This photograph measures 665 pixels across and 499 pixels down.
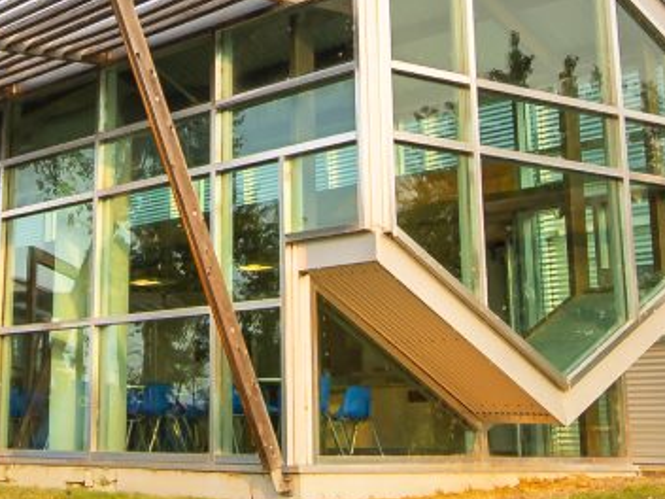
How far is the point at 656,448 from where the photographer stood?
13.9 meters

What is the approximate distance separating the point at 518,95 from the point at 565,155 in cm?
74

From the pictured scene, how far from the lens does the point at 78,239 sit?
1268cm

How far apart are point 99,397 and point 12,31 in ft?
10.8

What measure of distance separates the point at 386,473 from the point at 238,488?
1126 mm

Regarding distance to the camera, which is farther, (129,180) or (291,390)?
(129,180)

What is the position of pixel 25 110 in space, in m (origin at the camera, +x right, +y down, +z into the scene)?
(-3.18, -1.42, 13.83)

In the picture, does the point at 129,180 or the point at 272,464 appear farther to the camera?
the point at 129,180

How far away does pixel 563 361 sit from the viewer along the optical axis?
37.3ft

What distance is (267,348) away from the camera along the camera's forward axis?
1076cm

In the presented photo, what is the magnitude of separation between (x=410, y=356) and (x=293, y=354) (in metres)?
1.10

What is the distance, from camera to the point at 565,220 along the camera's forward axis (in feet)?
39.6

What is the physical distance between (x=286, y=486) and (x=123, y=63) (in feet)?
15.1

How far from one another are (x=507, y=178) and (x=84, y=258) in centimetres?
386

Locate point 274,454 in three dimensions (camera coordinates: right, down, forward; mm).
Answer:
(-473, 1472, 10143)

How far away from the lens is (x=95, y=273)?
1239 cm

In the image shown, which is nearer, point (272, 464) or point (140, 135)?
point (272, 464)

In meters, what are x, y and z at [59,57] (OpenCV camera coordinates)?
(-2.57, -1.78, 12.57)

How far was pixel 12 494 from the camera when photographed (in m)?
10.6

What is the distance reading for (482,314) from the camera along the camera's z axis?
10735mm

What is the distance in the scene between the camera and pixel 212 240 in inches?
450
